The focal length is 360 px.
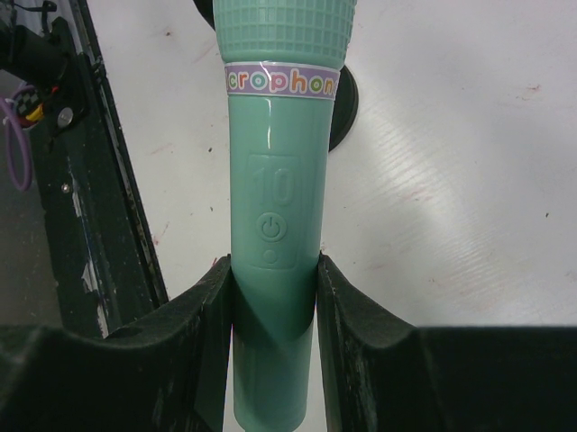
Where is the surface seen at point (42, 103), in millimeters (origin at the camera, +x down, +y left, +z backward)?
(-160, 348, -491)

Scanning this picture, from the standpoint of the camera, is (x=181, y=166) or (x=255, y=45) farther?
(x=181, y=166)

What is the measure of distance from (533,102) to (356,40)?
0.157m

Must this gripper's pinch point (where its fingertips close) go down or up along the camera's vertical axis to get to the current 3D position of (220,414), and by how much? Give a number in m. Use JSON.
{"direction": "down", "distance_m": 0.041}

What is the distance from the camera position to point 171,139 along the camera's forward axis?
39.0cm

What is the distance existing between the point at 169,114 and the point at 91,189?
0.134 metres

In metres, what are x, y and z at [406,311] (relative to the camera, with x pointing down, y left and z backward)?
(0.069, -0.085, -0.260)

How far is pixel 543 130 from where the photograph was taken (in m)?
0.249

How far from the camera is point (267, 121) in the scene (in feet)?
0.339

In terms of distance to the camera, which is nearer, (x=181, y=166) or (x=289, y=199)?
(x=289, y=199)

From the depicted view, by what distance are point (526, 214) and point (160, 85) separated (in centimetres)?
39.3

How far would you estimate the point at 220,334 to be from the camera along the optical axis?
0.351ft

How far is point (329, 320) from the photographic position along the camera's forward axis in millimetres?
92

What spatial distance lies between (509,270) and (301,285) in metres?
0.187

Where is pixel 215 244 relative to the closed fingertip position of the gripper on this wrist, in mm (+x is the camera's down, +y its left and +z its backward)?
(6, 65, -188)

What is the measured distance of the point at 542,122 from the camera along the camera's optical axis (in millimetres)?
250

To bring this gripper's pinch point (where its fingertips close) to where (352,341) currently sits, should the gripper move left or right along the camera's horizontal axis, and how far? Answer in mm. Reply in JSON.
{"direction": "right", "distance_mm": 17}

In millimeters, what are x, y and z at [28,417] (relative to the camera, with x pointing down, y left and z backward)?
(20, 27, -36)

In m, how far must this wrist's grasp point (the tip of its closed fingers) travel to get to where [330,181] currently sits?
0.169

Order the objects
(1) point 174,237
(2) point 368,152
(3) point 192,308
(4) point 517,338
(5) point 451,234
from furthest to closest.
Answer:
(1) point 174,237 → (2) point 368,152 → (5) point 451,234 → (3) point 192,308 → (4) point 517,338

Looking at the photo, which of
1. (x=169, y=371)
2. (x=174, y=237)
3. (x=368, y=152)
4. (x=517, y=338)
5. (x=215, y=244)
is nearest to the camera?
(x=517, y=338)

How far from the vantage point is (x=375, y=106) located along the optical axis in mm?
303

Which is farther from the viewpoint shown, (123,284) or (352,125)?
(123,284)

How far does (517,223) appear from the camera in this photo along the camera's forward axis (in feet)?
0.797

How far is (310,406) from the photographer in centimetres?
27.3

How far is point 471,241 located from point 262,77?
8.38 inches

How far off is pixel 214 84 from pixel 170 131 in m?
0.071
